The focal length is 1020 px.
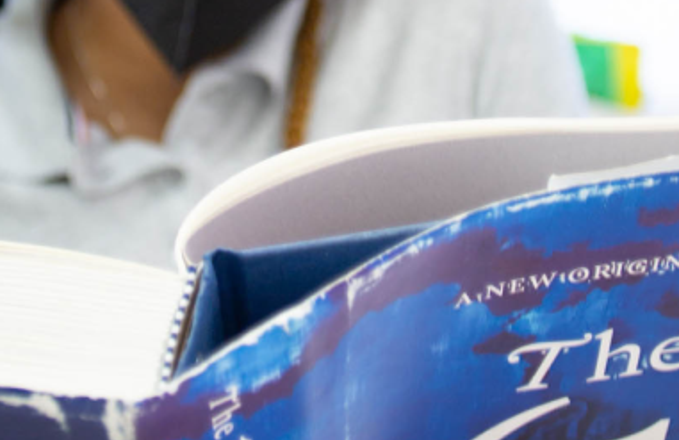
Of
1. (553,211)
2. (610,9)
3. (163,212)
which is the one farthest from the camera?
(610,9)

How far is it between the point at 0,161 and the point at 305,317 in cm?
62

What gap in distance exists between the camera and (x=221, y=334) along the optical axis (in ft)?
0.96

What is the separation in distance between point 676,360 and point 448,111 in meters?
0.57

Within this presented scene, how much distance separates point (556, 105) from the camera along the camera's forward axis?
0.90 m

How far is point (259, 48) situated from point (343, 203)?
0.54 meters

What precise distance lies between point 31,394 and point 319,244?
0.09 metres

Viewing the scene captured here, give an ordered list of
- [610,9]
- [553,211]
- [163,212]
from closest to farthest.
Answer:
1. [553,211]
2. [163,212]
3. [610,9]

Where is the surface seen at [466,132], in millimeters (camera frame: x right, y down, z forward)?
(40, -28, 323)

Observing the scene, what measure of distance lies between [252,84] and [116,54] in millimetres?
127

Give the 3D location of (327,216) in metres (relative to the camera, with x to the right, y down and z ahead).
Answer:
(0.00, 0.00, 0.34)

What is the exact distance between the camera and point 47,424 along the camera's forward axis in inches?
9.7

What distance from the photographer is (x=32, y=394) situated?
0.24 meters

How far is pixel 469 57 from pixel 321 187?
0.60 m

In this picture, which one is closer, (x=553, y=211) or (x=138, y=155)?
(x=553, y=211)

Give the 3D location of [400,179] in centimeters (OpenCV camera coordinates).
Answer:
(2, -1, 34)

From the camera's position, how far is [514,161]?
1.12 feet

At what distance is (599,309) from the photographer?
32cm

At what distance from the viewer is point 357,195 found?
1.11 ft

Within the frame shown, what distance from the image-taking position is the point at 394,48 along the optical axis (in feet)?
2.96

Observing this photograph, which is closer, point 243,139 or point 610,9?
point 243,139

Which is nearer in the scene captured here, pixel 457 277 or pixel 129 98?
pixel 457 277

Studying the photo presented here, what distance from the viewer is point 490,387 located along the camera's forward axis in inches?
12.7
